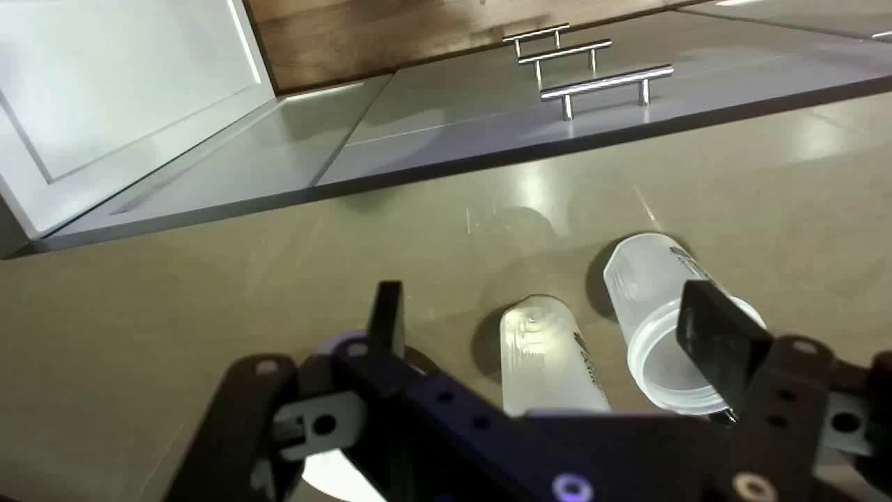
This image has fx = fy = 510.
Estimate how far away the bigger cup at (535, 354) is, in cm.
41.7
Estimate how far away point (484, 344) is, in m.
0.501
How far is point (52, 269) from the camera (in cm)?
47.3
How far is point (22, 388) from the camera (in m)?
0.542
